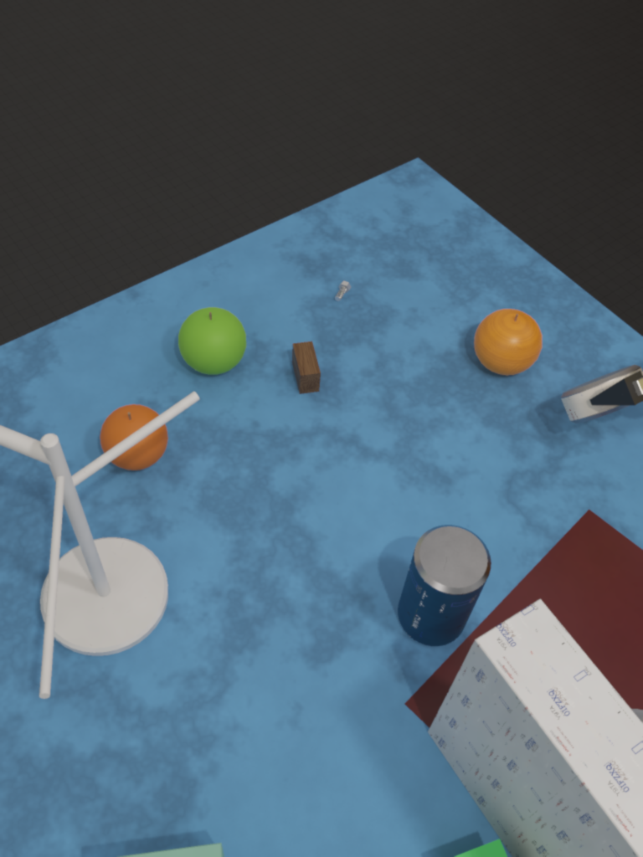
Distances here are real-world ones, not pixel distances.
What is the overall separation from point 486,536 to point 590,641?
0.142m

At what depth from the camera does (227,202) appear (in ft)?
7.340

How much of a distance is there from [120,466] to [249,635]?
22.2cm

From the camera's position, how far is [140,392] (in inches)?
37.70

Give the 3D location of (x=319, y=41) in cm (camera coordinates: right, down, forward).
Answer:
(-0.7, -124.6, 272.3)

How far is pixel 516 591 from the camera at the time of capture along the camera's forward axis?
835 mm

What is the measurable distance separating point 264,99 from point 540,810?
2.314m

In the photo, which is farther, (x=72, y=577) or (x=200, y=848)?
(x=72, y=577)

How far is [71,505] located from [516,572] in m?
0.441

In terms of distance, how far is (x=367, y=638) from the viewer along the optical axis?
0.799 m

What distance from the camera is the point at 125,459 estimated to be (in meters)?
0.857

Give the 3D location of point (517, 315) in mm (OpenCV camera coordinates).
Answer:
(219, -127, 945)

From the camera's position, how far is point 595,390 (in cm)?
84.6

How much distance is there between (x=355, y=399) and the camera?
967 mm

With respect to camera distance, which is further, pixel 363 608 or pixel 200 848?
pixel 363 608

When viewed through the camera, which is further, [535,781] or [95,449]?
[95,449]

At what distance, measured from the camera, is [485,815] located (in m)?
0.709
